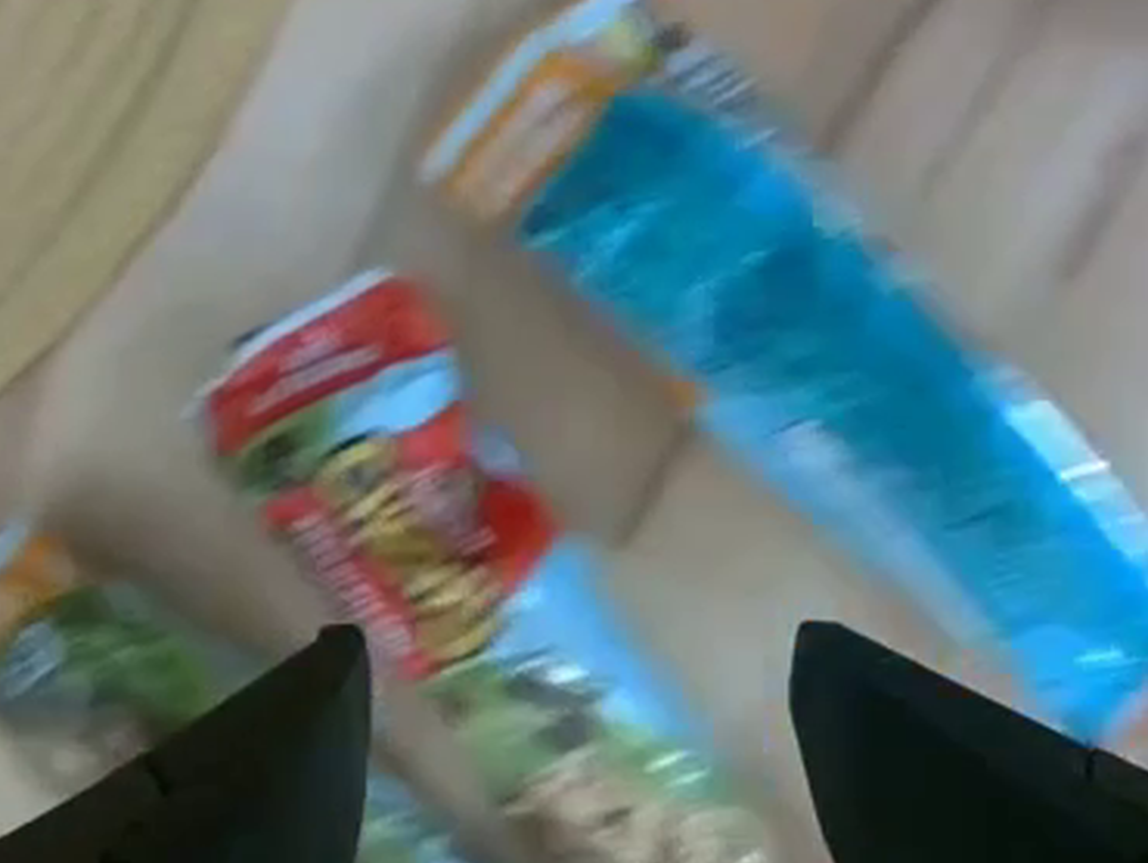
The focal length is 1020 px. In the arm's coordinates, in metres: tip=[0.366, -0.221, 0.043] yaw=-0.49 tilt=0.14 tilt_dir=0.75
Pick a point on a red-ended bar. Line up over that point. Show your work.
Red-ended bar: at (426, 578)
Where the gripper would land: (574, 589)
Offset right in the picture ~ -0.020 m
Offset up in the picture ~ 0.003 m
Picture right, in the arm's axes = (cos(yaw), sin(yaw)) = (cos(-0.49), sin(-0.49)) = (0.882, -0.471)
Picture up, in the arm's axes = (-sin(yaw), cos(yaw)) = (0.471, 0.882)
Move = offset right * picture right + offset up * picture up = -0.020 * (0.882, -0.471) + 0.003 * (0.471, 0.882) = (-0.016, 0.012) m
Goal = tip + move = (0.366, -0.221) + (-0.016, 0.012) = (0.350, -0.209) m
Length of the move = sqrt((-0.016)**2 + 0.012**2) = 0.02000 m
Lined up before moving (within 0.02 m)? 0.02000 >= 0.02, so no
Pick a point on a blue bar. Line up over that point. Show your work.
Blue bar: at (857, 467)
Where the gripper would land: (574, 589)
Offset right in the picture ~ 0.037 m
Offset up in the picture ~ 0.018 m
Picture right, in the arm's axes = (cos(yaw), sin(yaw)) = (cos(-0.49), sin(-0.49)) = (0.882, -0.471)
Picture up, in the arm's axes = (-sin(yaw), cos(yaw)) = (0.471, 0.882)
Move = offset right * picture right + offset up * picture up = 0.037 * (0.882, -0.471) + 0.018 * (0.471, 0.882) = (0.041, -0.002) m
Goal = tip + move = (0.366, -0.221) + (0.041, -0.002) = (0.407, -0.223) m
Length of the move = sqrt(0.041**2 + (-0.002)**2) = 0.041 m
Lined up before moving (within 0.02 m)? 0.041 >= 0.02, so no
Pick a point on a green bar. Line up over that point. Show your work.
Green bar: at (97, 668)
Where the gripper would land: (574, 589)
Offset right in the picture ~ -0.064 m
Offset up in the picture ~ -0.009 m
Picture right, in the arm's axes = (cos(yaw), sin(yaw)) = (cos(-0.49), sin(-0.49)) = (0.882, -0.471)
Picture up, in the arm's axes = (-sin(yaw), cos(yaw)) = (0.471, 0.882)
Move = offset right * picture right + offset up * picture up = -0.064 * (0.882, -0.471) + (-0.009) * (0.471, 0.882) = (-0.061, 0.022) m
Goal = tip + move = (0.366, -0.221) + (-0.061, 0.022) = (0.305, -0.199) m
Length of the move = sqrt((-0.061)**2 + 0.022**2) = 0.065 m
Lined up before moving (within 0.02 m)? 0.065 >= 0.02, so no
